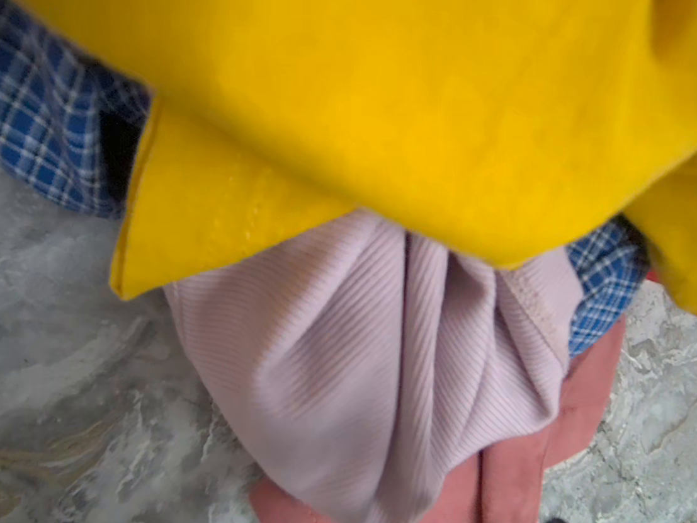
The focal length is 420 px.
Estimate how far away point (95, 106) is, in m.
0.084
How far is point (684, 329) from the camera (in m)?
0.272
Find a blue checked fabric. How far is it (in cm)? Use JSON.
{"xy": [4, 80], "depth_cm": 8.7}
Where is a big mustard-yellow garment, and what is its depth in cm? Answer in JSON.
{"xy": [499, 78], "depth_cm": 5.7}
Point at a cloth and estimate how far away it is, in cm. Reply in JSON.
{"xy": [378, 356], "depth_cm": 9.7}
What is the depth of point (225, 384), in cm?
10.0
